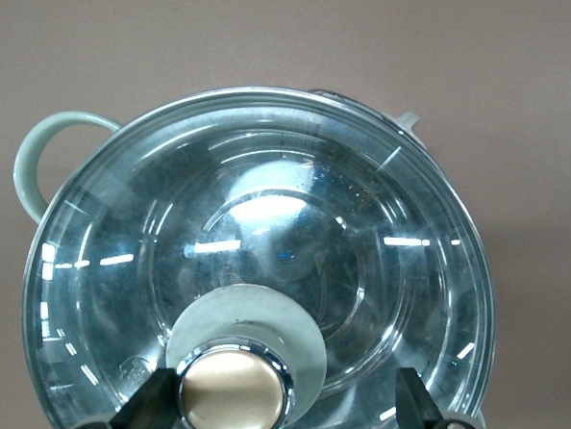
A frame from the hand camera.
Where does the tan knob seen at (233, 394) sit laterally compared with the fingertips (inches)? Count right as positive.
-0.7

